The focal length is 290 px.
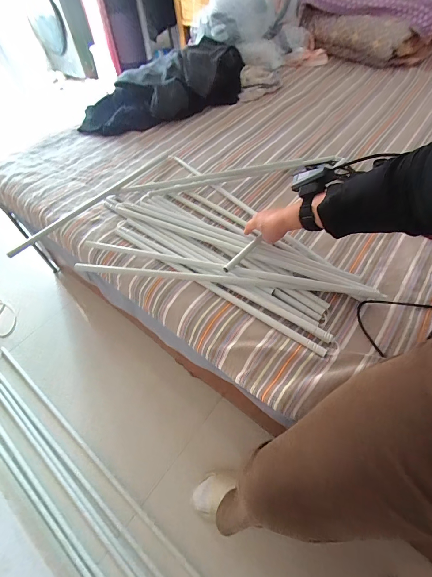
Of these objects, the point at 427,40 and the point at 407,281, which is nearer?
the point at 407,281

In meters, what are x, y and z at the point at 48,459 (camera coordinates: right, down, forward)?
(-0.530, 0.541, 0.916)

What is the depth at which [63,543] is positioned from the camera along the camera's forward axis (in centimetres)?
78.6

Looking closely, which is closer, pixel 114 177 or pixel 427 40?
pixel 114 177

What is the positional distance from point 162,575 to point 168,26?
2857 millimetres

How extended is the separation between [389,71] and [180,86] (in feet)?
2.997

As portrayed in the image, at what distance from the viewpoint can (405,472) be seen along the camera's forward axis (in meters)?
0.344

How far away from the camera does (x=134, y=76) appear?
1102mm

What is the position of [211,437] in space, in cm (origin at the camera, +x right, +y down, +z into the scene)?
(-1.3, 47.8, 92.8)

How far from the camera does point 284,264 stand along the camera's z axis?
628 millimetres

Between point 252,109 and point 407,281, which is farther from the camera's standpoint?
point 252,109

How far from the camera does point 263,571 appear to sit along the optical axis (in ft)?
2.418

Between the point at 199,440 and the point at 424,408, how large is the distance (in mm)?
735

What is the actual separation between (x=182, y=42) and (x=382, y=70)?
60.46 inches

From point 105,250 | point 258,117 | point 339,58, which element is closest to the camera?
point 105,250

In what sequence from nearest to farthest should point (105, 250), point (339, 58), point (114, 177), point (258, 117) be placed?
point (105, 250)
point (114, 177)
point (258, 117)
point (339, 58)

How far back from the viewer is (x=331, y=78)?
125.0cm

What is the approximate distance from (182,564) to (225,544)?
11.7 cm

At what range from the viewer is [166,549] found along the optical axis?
0.764 m

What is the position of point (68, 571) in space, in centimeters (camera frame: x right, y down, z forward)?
(-38.2, 73.1, 74.8)

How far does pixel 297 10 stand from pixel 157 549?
82.29 inches

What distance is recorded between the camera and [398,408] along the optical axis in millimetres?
369

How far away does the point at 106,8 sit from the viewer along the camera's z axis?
6.719 feet
